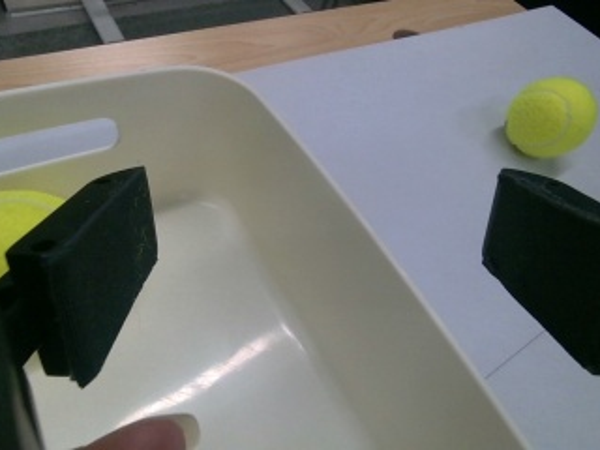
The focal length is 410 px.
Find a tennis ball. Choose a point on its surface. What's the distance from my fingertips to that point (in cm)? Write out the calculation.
Where the fingertips would meet: at (312, 207), depth ≈ 10.8 cm
Tennis ball: at (552, 115), depth ≈ 32.0 cm
Forward = object depth - fingertip depth = 32.0 - 10.8 = 21.2 cm
Right of the fingertips ≈ 20.0 cm
Down from the fingertips ≈ -8.3 cm
Straight-line distance = √(forward² + right² + down²) = √(21.2² + 20.0² + (-8.3)²) = 30.3 cm
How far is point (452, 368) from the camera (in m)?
0.143
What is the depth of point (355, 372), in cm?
19.9
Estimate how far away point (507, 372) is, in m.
0.240
